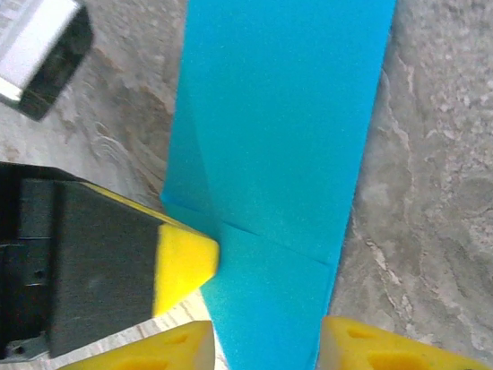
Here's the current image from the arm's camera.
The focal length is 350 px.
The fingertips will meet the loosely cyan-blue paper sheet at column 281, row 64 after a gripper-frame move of 0.2 inches to the right, 2.5 inches up and 3.0 inches forward.
